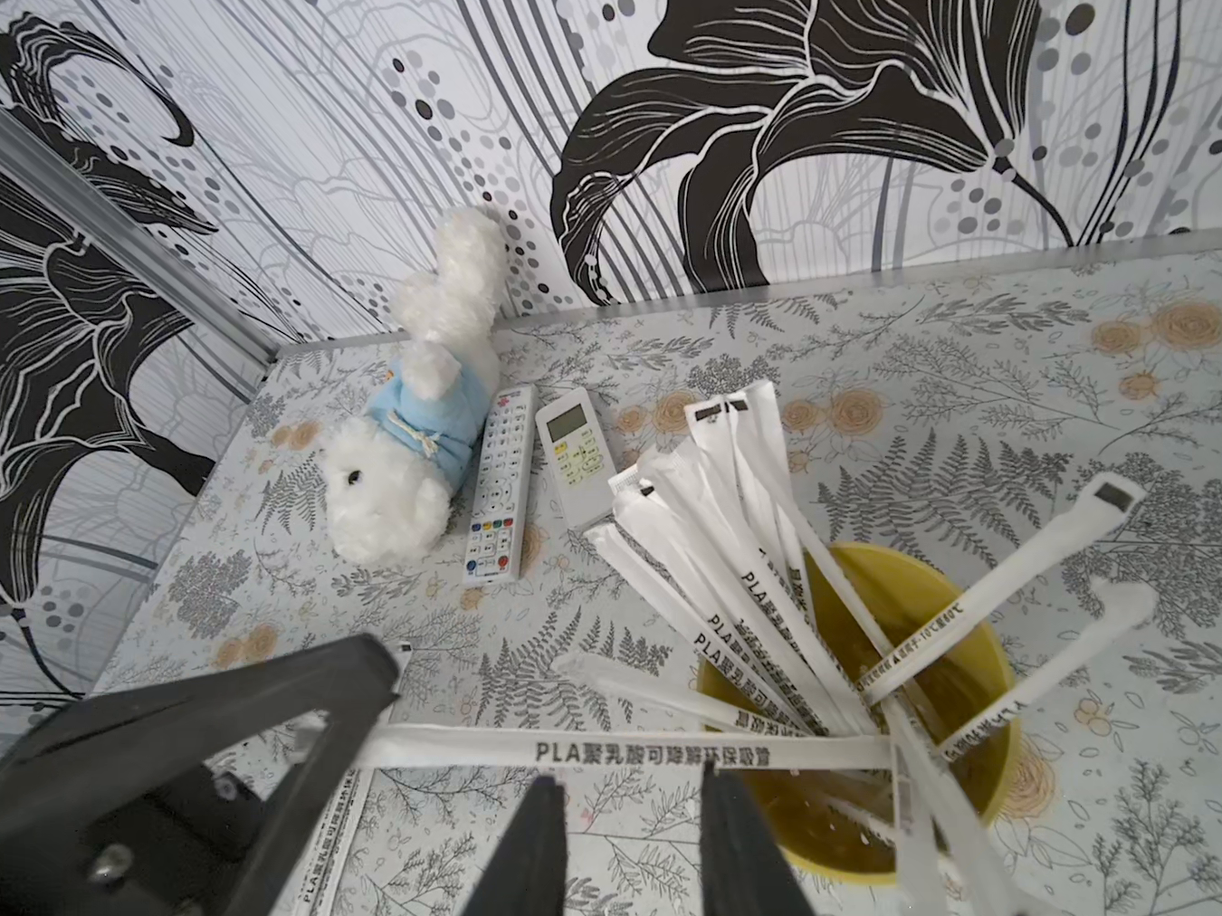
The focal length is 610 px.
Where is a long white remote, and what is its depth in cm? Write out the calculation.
Position in the image: (506, 453)
Edge pixels: (491, 582), (510, 388)
Size in pixels = √((510 − 491)² + (582 − 388)²) = 195 px
Real size ≈ 17.5 cm
Depth = focal length × real size / size in pixels = 610 × 17.5 / 195 = 54.7 cm
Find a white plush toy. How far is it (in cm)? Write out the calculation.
Position in the image: (397, 453)
Edge pixels: (356, 561), (488, 219)
Size in pixels = √((488 − 356)² + (561 − 219)²) = 367 px
Real size ≈ 29.9 cm
Depth = focal length × real size / size in pixels = 610 × 29.9 / 367 = 49.7 cm
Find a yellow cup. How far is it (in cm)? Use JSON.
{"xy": [904, 589], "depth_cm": 25.4}
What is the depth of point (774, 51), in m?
0.421
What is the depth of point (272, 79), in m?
0.521
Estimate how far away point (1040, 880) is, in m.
0.299
